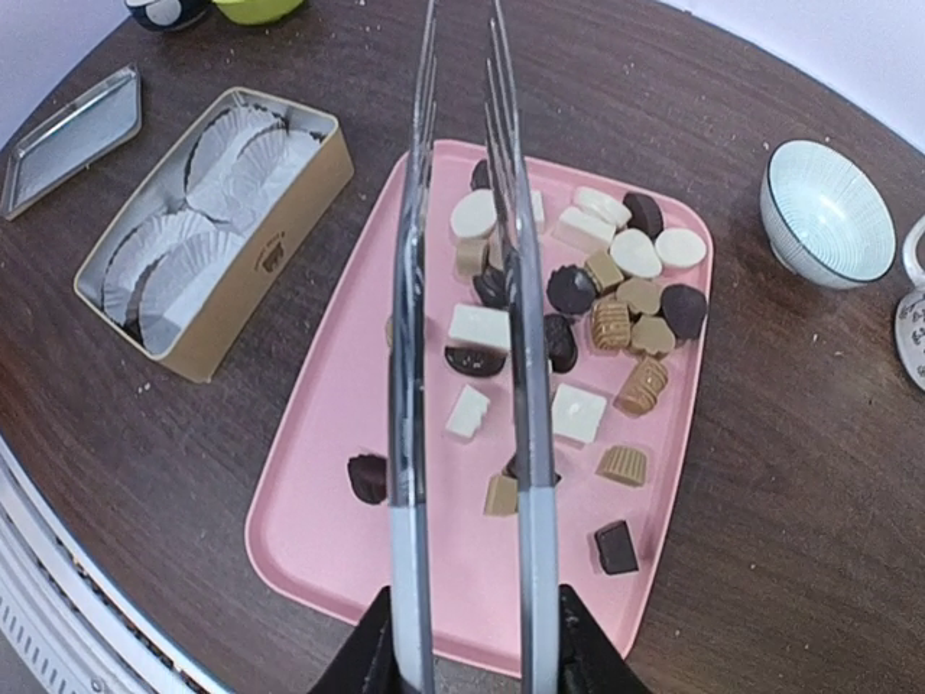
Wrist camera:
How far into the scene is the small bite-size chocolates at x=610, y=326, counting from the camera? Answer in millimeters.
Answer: I'd estimate 258 millimetres.
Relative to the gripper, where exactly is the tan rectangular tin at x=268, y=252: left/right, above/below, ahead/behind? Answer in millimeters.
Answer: Looks like 128 millimetres left, 25 millimetres up and 219 millimetres forward.
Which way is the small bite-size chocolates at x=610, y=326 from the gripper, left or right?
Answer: Right, I think.
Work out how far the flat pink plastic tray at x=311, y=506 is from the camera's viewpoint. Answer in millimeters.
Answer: It's 255 millimetres away.
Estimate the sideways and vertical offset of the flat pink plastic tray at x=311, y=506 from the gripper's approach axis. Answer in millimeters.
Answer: The in-plane displacement from the gripper axis to the flat pink plastic tray at x=311, y=506 amounts to 91 millimetres left and 99 millimetres down.
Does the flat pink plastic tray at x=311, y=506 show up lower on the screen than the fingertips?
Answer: No.
